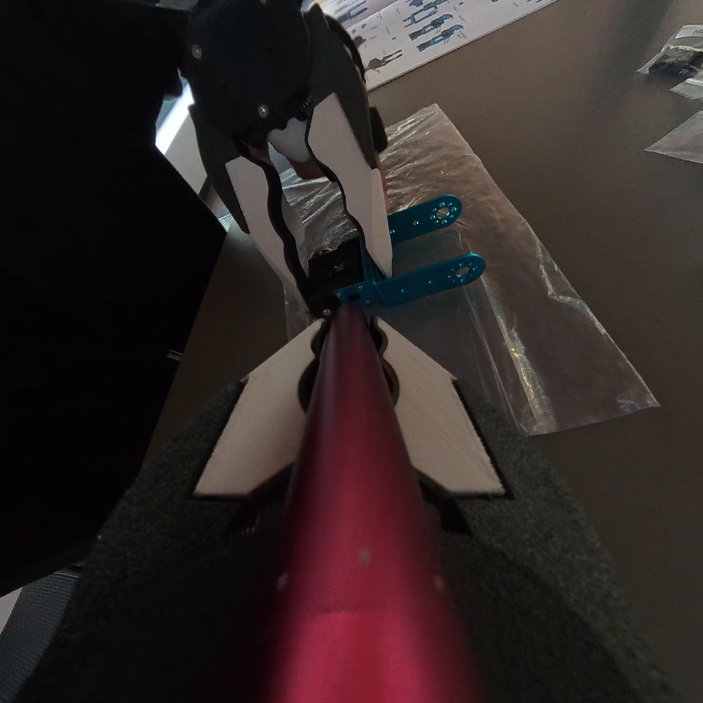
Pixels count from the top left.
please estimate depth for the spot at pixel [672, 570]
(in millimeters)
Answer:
106
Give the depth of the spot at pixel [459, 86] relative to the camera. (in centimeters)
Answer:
28.7
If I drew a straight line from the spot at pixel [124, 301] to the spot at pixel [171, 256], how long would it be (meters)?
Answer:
0.063
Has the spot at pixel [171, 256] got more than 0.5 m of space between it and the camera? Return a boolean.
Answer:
false
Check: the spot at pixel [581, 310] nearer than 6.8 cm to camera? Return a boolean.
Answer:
false
